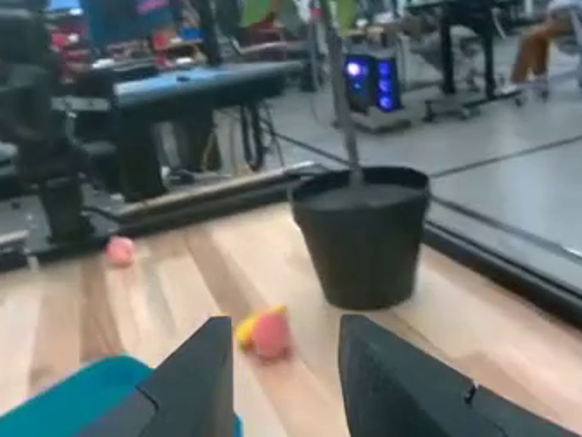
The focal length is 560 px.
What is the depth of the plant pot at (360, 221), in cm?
45.9
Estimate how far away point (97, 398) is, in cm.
34.6
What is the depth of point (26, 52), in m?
0.51
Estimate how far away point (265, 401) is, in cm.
39.4
